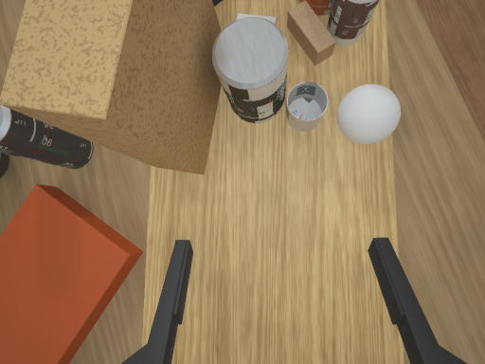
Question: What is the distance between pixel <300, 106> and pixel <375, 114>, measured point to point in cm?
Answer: 10.0

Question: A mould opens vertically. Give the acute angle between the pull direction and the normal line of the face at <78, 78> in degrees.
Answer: 0

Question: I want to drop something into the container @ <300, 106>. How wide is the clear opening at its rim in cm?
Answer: 4.4

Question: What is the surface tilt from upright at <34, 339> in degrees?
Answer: 90

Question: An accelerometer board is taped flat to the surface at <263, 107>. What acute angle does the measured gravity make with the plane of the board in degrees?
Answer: 0

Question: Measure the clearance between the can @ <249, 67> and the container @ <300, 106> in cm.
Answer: 0.6

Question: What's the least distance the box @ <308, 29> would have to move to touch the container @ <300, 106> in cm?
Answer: 4.4

